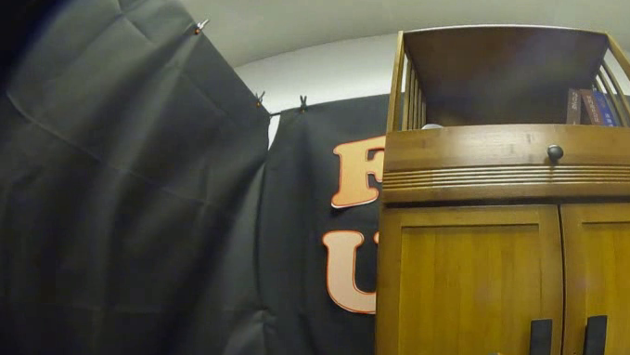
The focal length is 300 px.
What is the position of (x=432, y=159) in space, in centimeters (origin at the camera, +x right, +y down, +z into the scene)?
(18.6, -3.7, 44.9)

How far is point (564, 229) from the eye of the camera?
29.8cm

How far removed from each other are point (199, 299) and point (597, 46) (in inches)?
55.98

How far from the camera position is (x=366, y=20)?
2201 mm

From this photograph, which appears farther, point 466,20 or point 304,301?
point 466,20

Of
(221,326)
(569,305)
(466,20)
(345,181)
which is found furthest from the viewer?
(466,20)

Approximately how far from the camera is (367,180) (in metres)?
1.014

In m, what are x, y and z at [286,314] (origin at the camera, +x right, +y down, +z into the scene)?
(-0.132, 0.537, 0.960)

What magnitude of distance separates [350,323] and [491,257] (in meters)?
0.685

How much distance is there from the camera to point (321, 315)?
93.2cm

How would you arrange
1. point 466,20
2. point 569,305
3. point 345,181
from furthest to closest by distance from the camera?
point 466,20 > point 345,181 > point 569,305

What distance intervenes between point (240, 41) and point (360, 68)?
1.362 m

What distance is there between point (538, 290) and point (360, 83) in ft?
6.746

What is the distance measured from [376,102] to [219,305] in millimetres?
1048

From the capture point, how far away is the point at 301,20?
2.341 m

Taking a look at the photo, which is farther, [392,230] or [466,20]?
[466,20]

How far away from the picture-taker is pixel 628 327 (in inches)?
7.06

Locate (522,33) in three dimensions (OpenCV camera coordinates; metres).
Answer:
(0.491, -0.476, 0.569)

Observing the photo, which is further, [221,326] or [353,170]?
[353,170]

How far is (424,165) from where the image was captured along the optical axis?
449mm

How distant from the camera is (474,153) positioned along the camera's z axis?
0.417 m

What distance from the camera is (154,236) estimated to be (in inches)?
28.45

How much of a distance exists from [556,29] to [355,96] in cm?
89.3
